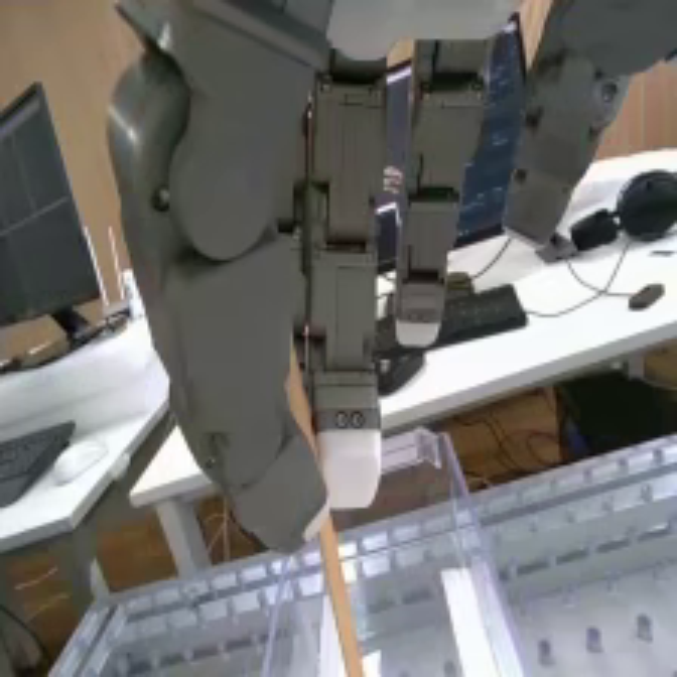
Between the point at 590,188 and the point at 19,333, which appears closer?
the point at 590,188

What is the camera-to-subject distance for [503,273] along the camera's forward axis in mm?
950

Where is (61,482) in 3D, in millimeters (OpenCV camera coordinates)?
(-516, 201, 754)

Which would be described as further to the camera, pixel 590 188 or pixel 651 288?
pixel 590 188

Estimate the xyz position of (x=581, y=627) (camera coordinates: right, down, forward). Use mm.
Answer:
(130, 119, 223)

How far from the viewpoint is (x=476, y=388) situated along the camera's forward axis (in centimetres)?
59.3

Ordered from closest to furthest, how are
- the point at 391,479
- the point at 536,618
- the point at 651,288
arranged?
the point at 536,618 < the point at 391,479 < the point at 651,288

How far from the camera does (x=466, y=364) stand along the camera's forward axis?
0.66 metres

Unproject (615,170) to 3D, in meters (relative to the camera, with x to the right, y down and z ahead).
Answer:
(0.632, -0.291, 0.954)

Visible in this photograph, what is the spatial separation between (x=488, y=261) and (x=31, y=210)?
3.428ft

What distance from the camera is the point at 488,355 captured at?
0.66m

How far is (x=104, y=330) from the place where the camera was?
1.00 metres

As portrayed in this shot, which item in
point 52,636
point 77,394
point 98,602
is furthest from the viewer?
point 52,636

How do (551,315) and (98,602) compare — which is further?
(551,315)

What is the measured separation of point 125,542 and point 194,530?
4.938ft

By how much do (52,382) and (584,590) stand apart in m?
1.04

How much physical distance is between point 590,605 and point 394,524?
120mm

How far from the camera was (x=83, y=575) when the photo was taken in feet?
2.19

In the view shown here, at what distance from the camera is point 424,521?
11.22 inches

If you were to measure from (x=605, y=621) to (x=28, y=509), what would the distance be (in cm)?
84.6

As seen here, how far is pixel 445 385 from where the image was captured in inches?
24.38

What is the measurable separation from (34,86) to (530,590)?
1013 mm

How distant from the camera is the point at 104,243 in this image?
8.855 ft
